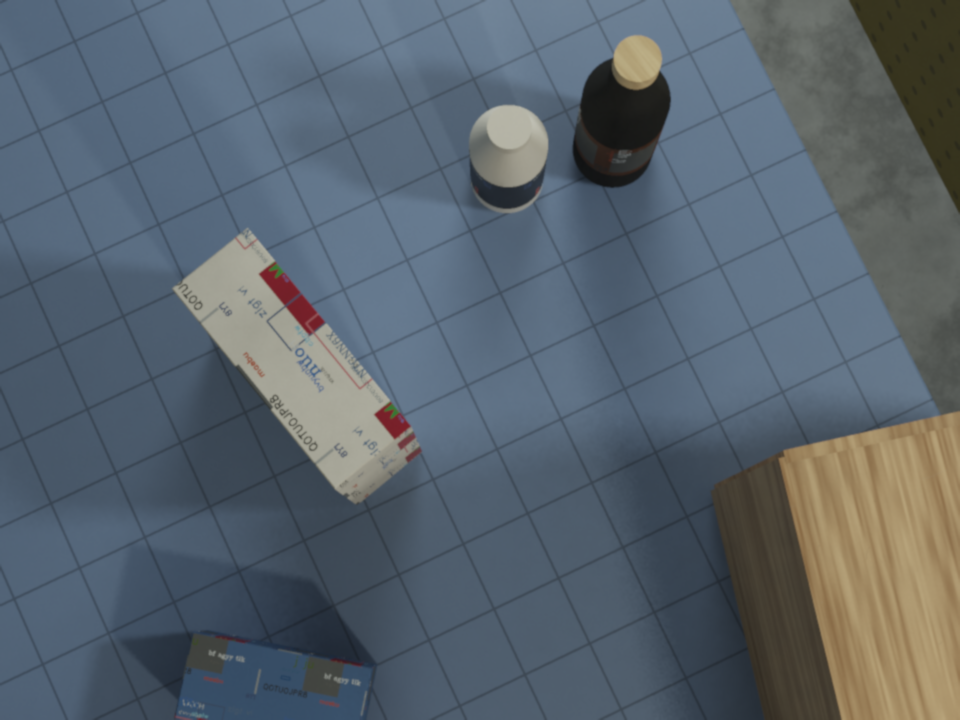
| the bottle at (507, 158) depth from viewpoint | 4.1 ft. |
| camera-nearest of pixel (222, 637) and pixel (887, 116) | Pixel (222, 637). |
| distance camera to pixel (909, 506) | 3.4 ft. |
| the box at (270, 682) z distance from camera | 4.1 ft. |
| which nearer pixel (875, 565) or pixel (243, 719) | Pixel (875, 565). |
